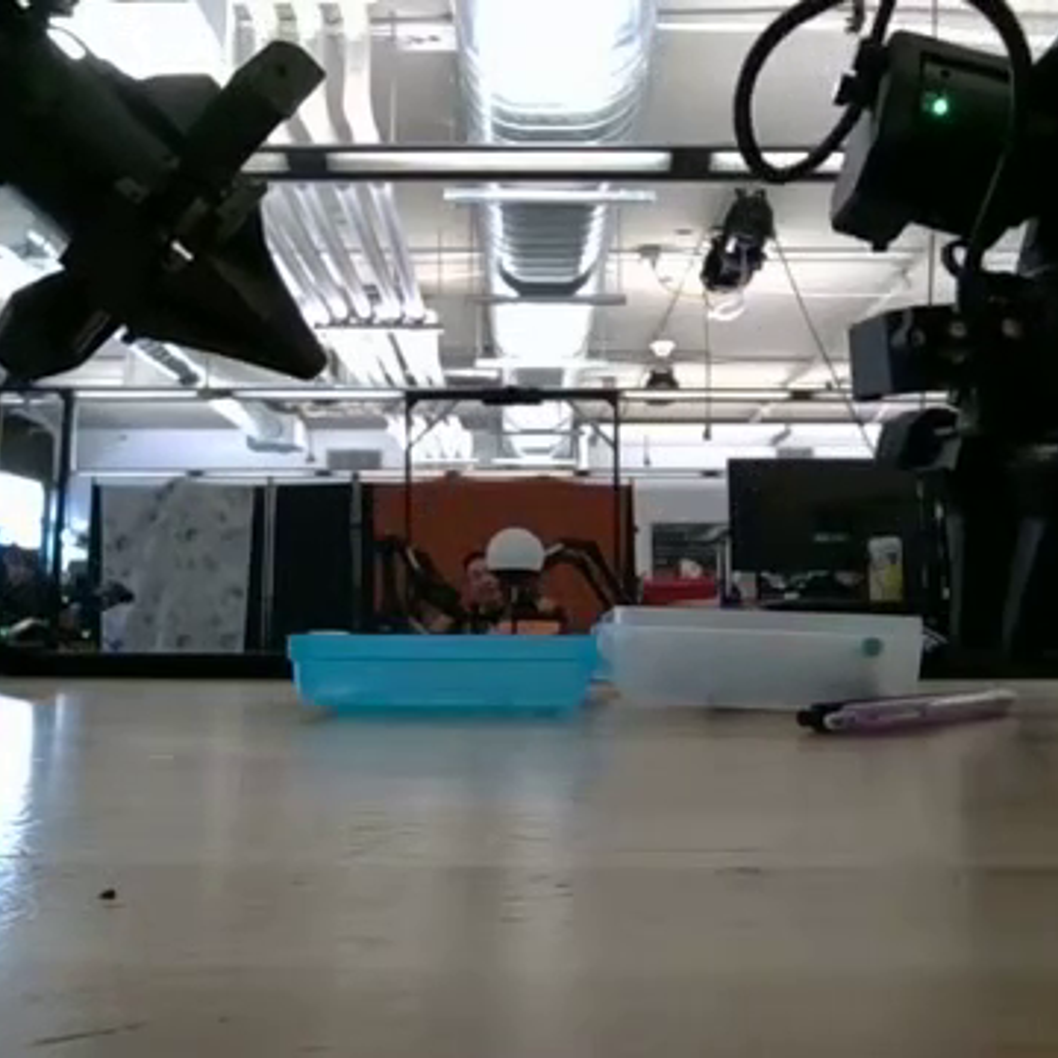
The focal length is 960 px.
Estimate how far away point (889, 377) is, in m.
0.35
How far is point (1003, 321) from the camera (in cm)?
33.5
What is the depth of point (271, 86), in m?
0.33
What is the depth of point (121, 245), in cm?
40.4
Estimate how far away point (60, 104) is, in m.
0.35
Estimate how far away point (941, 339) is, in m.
0.33
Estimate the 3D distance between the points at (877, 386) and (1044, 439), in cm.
6.8
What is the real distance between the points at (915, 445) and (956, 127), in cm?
13.6
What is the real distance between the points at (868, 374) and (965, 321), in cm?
4.6
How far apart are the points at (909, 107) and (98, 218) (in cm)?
30.4
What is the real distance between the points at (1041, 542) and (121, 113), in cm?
37.6
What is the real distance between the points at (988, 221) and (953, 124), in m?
0.04
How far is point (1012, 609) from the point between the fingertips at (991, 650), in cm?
2.7
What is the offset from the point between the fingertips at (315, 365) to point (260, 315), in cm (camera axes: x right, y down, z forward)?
-1.6, -1.5, -3.4
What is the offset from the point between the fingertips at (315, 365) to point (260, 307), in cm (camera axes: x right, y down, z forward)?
-1.6, -1.9, -3.3
